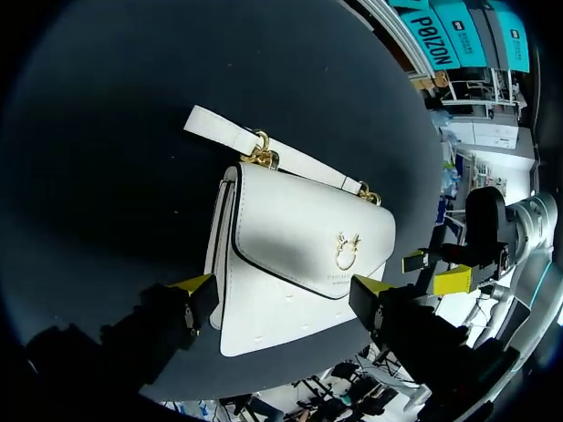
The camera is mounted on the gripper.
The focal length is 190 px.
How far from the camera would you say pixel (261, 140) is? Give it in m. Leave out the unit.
0.127
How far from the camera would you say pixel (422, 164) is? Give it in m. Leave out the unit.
0.372
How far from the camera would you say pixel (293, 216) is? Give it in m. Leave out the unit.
0.128
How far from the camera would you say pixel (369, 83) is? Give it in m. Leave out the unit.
0.229
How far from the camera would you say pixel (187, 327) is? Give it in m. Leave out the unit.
0.065
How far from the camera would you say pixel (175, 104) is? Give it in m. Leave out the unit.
0.118
